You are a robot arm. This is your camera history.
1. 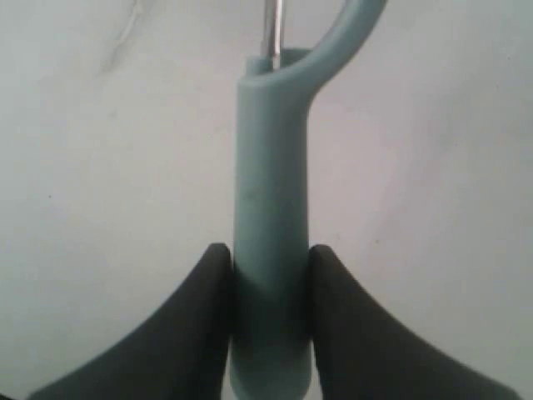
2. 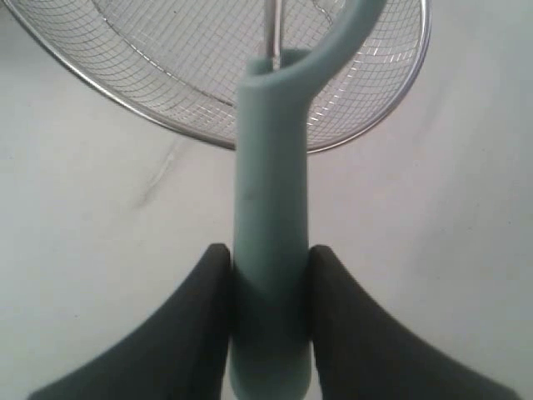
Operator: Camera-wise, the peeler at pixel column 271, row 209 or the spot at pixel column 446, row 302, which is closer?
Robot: peeler at pixel column 271, row 209
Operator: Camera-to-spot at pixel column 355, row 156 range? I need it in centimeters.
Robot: 30.0
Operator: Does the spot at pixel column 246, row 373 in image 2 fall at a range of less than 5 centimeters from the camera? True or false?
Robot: false
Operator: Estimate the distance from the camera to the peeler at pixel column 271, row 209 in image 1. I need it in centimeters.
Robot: 10.4
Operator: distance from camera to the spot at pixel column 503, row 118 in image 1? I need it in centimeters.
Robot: 25.8
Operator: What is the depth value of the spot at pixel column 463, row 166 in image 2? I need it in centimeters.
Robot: 30.3
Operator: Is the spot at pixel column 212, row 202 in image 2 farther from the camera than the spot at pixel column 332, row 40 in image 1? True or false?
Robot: true
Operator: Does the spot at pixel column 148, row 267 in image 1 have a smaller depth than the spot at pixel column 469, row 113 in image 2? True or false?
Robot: true
